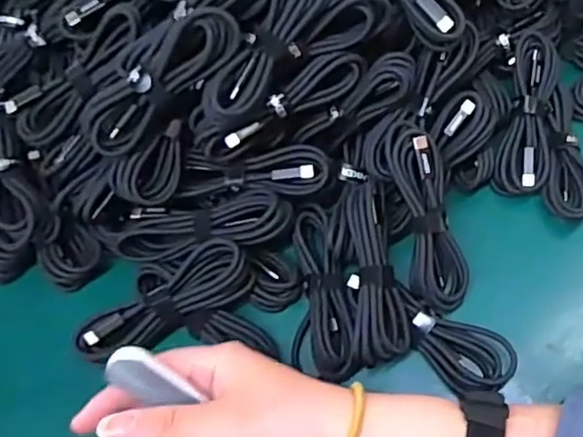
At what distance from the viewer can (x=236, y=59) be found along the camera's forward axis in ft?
1.175

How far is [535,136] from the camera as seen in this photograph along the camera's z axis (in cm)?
38.7

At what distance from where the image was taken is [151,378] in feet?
0.995

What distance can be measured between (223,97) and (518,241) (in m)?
0.231

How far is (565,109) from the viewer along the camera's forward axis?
1.314 ft

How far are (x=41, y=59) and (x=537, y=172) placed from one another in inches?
14.22

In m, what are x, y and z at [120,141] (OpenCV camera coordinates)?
(-0.096, -0.046, 0.395)

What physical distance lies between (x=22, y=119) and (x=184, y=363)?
219 mm

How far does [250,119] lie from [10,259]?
0.192 meters

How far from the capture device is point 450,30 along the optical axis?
1.152 ft

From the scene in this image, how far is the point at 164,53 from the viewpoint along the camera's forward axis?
366 mm

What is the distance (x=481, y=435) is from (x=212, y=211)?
0.216 metres

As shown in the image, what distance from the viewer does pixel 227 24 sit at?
35.0 centimetres

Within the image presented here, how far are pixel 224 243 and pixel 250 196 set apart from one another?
1.36 inches

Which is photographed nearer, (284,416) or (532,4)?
(284,416)

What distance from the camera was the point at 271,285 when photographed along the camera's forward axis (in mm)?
400

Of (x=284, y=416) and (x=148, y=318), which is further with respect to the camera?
(x=148, y=318)

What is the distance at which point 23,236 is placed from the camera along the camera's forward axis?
42.0cm

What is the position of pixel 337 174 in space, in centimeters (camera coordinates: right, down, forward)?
(3.3, -2.9, 39.8)

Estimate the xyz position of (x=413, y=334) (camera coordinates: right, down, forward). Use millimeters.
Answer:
(77, 71, 365)
